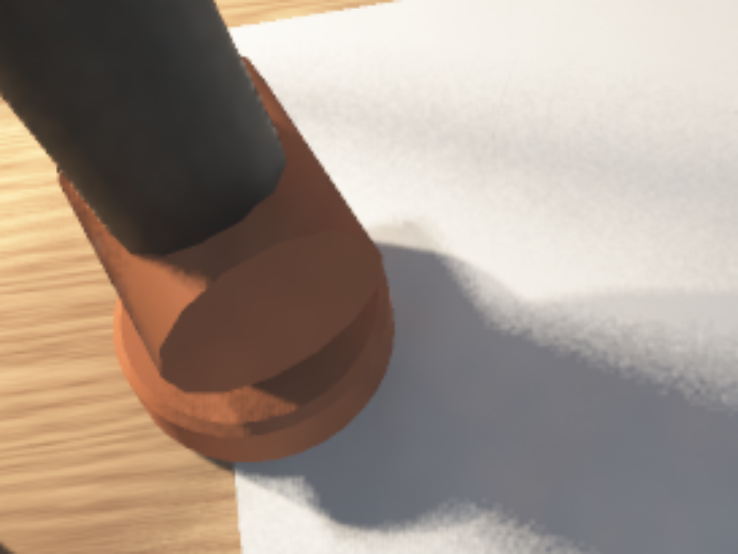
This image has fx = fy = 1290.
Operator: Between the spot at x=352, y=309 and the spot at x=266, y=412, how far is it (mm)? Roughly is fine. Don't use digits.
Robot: fifty-eight millimetres
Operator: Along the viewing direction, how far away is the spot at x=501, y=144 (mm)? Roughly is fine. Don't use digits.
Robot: five hundred ninety-four millimetres
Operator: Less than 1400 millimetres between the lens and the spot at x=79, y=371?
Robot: yes
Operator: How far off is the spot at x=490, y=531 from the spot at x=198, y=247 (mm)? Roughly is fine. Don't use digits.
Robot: one hundred seventy-three millimetres
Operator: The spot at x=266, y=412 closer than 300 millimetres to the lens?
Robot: no
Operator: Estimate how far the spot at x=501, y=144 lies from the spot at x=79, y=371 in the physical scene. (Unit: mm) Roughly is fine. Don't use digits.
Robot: two hundred nine millimetres
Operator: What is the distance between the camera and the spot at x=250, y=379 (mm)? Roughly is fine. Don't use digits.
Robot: four hundred seventy-eight millimetres
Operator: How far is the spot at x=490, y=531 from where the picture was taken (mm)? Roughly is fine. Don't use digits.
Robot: five hundred nine millimetres
